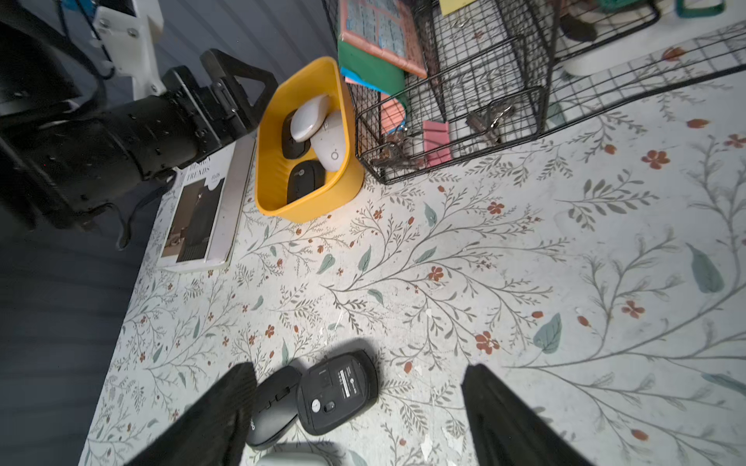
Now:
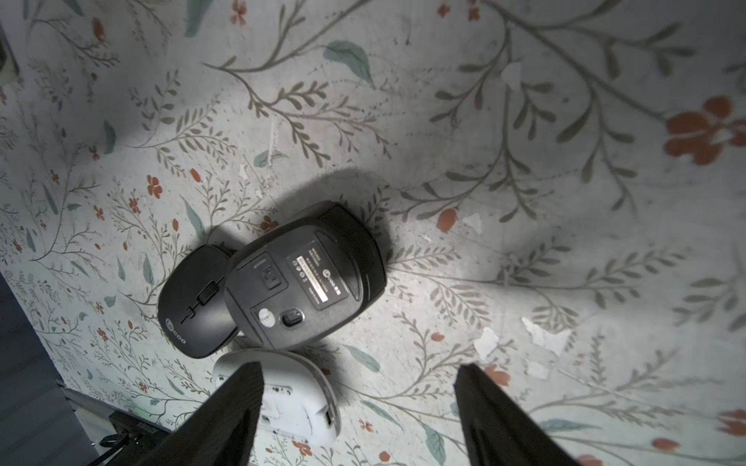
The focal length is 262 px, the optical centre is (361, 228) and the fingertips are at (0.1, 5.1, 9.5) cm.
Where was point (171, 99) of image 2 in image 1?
[299, 293]
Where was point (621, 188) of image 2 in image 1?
[467, 360]
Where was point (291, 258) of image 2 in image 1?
[338, 370]
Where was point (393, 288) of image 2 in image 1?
[382, 405]
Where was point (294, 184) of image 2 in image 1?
[344, 340]
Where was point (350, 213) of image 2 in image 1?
[367, 356]
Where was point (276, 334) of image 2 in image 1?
[318, 417]
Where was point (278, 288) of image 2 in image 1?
[327, 387]
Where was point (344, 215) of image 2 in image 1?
[365, 355]
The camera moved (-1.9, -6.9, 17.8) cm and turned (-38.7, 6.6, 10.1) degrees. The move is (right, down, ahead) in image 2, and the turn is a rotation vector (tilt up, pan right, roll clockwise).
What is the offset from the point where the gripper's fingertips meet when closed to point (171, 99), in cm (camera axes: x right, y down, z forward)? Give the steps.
In image 1: (299, 293)
Lens distortion: small
Without the rotation = (299, 293) rotated by (38.7, -6.6, -10.1) degrees = (257, 122)
Parallax in x = 257 - 171 = 86 px
Pixels from centre = 257 - 361 = -104 px
Depth = (focal length * move right - pixels from centre * move ahead) / parallax = (262 * (-1.9) - (-104) * 17.8) / 86 = (-497.8 - (-1851.2)) / 86 = 1353.4 / 86 = 15.7 cm
Right of the camera ≈ -11.4 cm
Down from the camera ≈ -7.2 cm
Offset = (right, down, depth) - fingertips = (-11.4, -7.2, 15.7) - (0.1, 5.1, 9.5) = (-11.5, -12.3, 6.2) cm
Would closing now pinch that exact spot? no
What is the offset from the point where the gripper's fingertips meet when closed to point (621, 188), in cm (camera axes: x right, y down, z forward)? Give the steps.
In image 1: (467, 360)
Lens distortion: small
Without the rotation = (467, 360) rotated by (38.7, -6.6, -10.1) degrees = (431, 156)
Parallax in x = 431 - 621 = -190 px
Pixels from centre = 431 - 361 = 70 px
Depth = (focal length * move right - pixels from centre * move ahead) / parallax = (262 * (-1.9) - 70 * 17.8) / (-190) = (-497.8 - 1246) / (-190) = -1743.8 / (-190) = 9.2 cm
Right of the camera = (x - centre x) * depth / focal length = (621 - 361) * 9.2 / 262 = 9.1 cm
Down from the camera = (y - centre y) * depth / focal length = (188 - 228) * 9.2 / 262 = -1.4 cm
Offset = (right, down, depth) - fingertips = (9.1, -1.4, 9.2) - (0.1, 5.1, 9.5) = (9.0, -6.5, -0.3) cm
Would closing now pinch that exact spot? no
